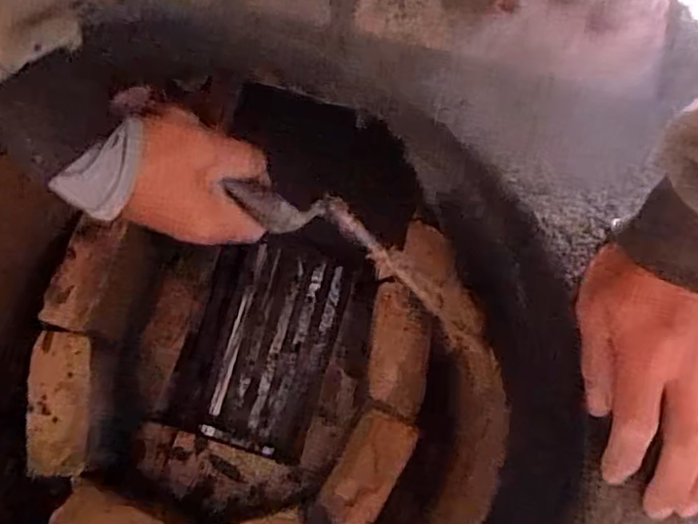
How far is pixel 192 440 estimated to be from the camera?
0.712 meters

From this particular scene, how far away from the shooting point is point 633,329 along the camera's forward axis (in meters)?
0.371

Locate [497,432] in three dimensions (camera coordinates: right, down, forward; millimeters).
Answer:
(108, 124, 469)

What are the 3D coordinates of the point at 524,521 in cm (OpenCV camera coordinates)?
(11.2, 16.6, 41.4)

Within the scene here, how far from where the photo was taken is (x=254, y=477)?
0.698 meters

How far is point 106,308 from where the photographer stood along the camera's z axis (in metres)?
0.642

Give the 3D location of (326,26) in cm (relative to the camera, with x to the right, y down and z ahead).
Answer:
(-1.8, -18.3, 48.9)

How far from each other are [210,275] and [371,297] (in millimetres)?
199

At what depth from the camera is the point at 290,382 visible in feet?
2.541

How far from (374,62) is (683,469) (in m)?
0.335

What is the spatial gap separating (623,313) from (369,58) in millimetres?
255

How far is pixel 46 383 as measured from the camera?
61.2 centimetres

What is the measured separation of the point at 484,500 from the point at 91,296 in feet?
1.365

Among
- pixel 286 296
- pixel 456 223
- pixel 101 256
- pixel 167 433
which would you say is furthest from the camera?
pixel 286 296

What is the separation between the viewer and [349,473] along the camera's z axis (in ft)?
1.905

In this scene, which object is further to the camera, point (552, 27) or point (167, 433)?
point (167, 433)

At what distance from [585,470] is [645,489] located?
3.4 centimetres

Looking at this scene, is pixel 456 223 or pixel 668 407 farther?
pixel 456 223

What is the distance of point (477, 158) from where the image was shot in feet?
1.490

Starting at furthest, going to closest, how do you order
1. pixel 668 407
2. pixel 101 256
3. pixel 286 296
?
pixel 286 296 > pixel 101 256 > pixel 668 407

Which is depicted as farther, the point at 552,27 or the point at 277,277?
the point at 277,277

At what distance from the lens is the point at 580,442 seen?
407mm

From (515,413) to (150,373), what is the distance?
0.454m
